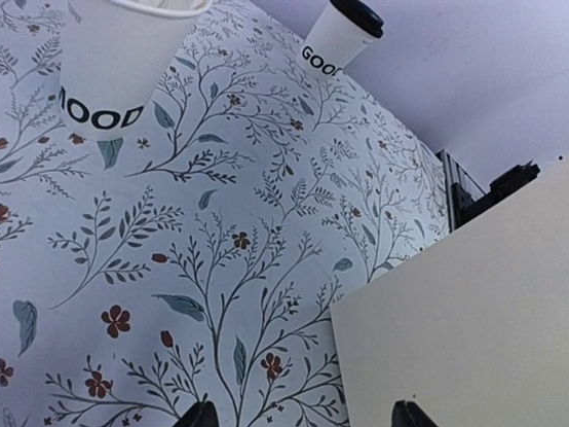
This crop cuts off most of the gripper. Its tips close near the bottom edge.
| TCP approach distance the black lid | 40.2 cm |
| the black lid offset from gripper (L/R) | Right: 7.3 cm |
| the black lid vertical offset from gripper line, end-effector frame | Up: 17.7 cm |
